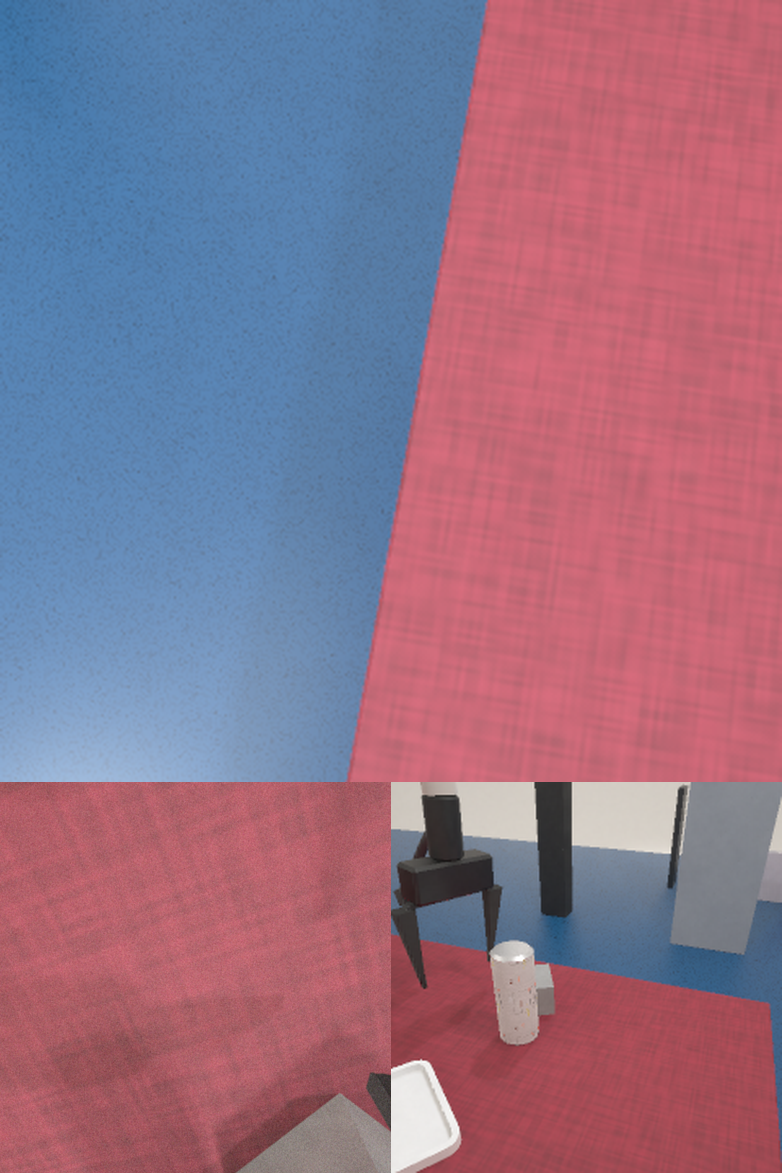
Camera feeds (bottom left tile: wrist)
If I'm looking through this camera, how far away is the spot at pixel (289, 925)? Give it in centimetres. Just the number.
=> 15.0
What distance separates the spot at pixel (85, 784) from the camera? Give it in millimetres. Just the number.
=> 128
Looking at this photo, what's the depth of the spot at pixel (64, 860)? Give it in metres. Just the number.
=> 0.138
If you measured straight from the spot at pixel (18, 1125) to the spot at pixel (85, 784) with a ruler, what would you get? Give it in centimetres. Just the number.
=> 14.7
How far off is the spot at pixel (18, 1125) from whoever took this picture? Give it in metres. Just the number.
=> 0.188
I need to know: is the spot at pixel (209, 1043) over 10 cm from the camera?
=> Yes.
